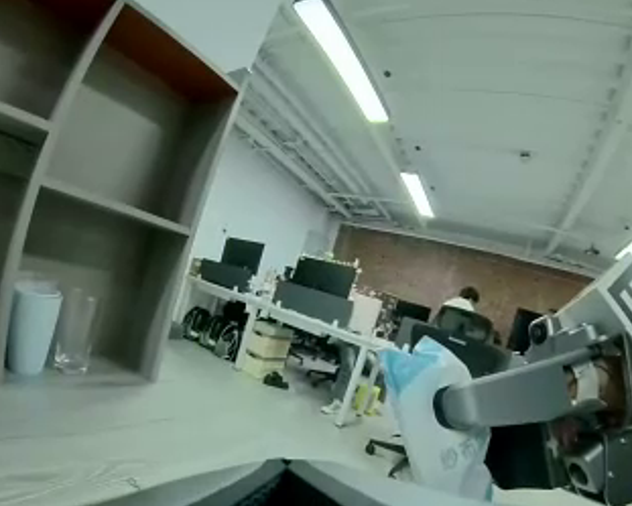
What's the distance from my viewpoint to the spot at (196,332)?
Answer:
329 cm
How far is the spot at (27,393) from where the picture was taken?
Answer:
27 cm
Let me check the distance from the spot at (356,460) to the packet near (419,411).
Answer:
200 cm
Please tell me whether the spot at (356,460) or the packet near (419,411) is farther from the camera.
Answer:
the spot at (356,460)
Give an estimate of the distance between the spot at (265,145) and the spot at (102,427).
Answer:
406 cm
